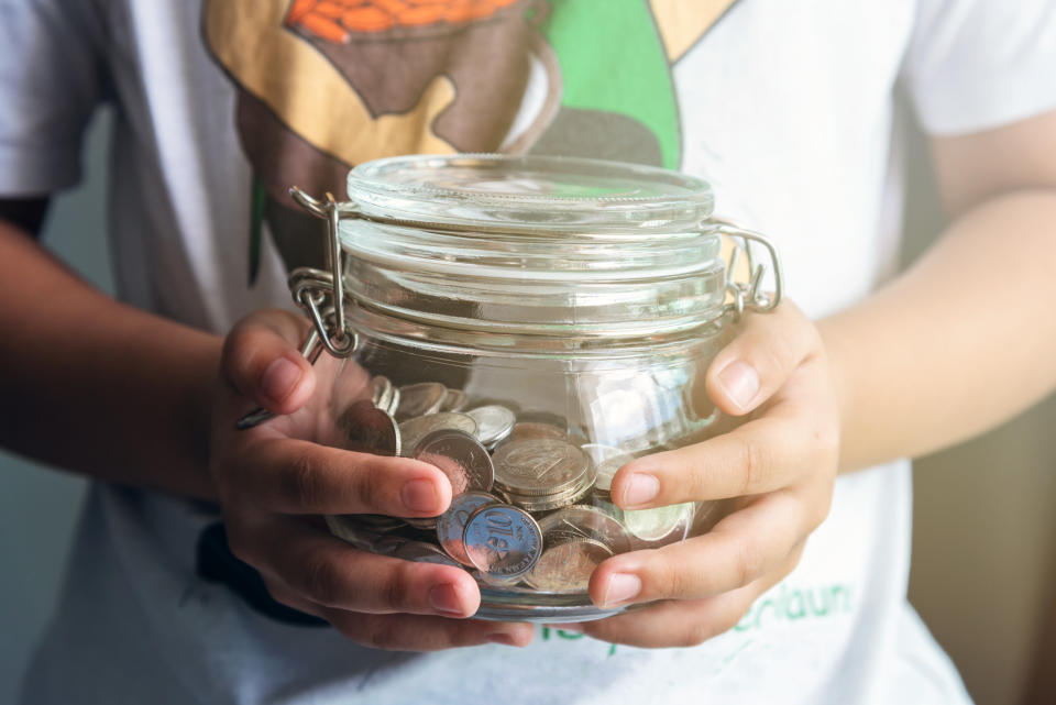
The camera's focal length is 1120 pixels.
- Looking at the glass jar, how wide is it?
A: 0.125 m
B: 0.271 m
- A
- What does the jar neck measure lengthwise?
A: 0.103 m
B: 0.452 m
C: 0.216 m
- A
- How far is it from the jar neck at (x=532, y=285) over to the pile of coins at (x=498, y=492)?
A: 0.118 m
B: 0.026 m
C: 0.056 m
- C
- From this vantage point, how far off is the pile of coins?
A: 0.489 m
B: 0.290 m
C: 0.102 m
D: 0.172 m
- B
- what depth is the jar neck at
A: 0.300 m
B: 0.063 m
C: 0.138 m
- A
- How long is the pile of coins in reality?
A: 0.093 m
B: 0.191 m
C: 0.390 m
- A
